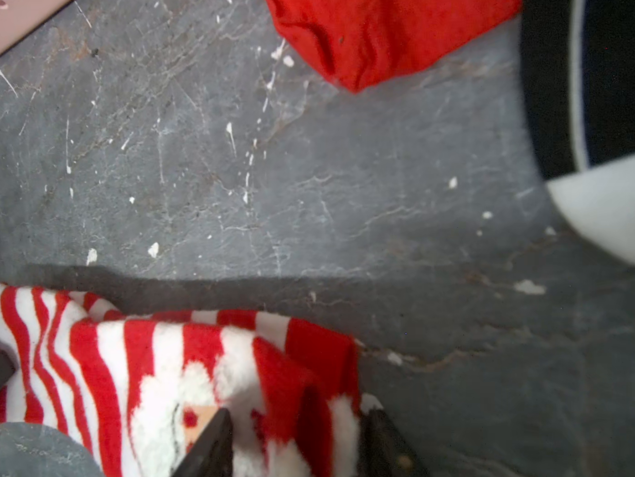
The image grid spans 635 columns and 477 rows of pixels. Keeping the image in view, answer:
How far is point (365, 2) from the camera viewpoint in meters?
0.086

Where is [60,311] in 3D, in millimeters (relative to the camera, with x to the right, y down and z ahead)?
(-118, 31, 134)

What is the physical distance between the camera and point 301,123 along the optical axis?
4.21 inches

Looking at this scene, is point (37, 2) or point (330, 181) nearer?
point (330, 181)

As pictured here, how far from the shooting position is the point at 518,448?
3.18 inches

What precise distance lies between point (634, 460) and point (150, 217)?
6.88 inches

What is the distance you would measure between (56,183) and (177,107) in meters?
0.106

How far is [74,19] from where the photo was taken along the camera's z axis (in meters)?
0.166

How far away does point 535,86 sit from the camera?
0.075 metres

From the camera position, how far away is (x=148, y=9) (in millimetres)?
139

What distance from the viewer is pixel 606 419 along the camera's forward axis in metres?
0.074

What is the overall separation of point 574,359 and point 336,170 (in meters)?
0.078

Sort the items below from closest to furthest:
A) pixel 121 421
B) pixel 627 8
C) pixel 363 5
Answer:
pixel 627 8
pixel 363 5
pixel 121 421

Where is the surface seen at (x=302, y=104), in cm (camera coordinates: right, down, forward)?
(-0.6, -4.3, 10.7)

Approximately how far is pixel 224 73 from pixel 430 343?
11.7 cm

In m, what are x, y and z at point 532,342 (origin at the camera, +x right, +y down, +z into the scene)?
(0.054, 0.025, 0.079)

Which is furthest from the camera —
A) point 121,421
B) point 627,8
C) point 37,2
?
point 37,2

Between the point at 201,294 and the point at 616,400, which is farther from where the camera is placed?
the point at 201,294

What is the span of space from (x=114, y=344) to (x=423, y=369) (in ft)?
0.367

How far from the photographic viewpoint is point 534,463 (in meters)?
0.079

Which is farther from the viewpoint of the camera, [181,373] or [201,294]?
[201,294]

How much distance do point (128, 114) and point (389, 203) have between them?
13.4 centimetres

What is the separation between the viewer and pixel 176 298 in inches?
5.27
